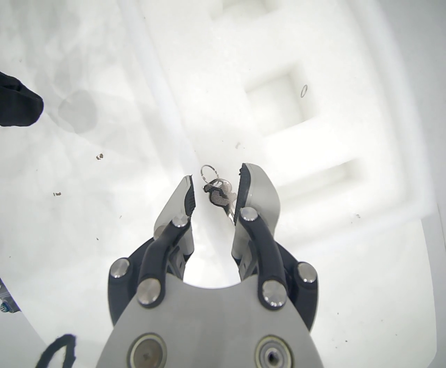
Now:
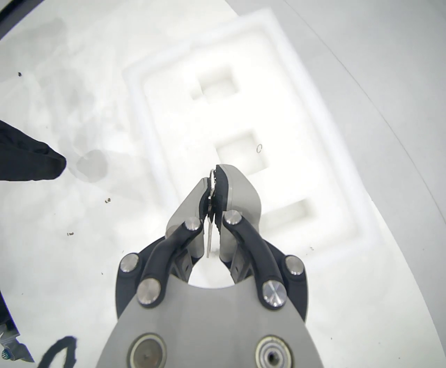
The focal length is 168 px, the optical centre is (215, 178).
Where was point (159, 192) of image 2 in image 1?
[165, 149]
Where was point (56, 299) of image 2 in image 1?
[48, 265]
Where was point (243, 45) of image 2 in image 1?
out of view
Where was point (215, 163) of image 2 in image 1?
[243, 114]
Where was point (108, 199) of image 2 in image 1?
[100, 155]
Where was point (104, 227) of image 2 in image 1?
[97, 189]
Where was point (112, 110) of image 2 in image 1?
[102, 36]
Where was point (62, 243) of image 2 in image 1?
[48, 205]
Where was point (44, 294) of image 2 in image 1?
[34, 259]
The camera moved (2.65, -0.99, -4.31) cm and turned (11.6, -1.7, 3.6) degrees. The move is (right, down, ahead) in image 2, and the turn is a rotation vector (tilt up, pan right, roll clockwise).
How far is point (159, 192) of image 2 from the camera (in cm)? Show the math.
Same point in image 1: (165, 149)
Lens distortion: small
With the camera's turn undone = (165, 149) rotated by (-11.6, 1.7, -3.6) degrees = (170, 186)
Disparity in x = 170 - 159 = 11 px
Pixels from centre = 170 - 215 = -45 px
Depth = (focal length × move right - pixels from centre × move ahead) / disparity = (168 × 2.65 - (-45) × (-4.31)) / 11 = (445.2 - 193.95) / 11 = 251.25 / 11 = 22.8 cm
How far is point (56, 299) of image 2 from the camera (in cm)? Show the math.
Same point in image 1: (48, 265)
Lens distortion: too large to triangulate
Estimated depth ≈ 23.9 cm
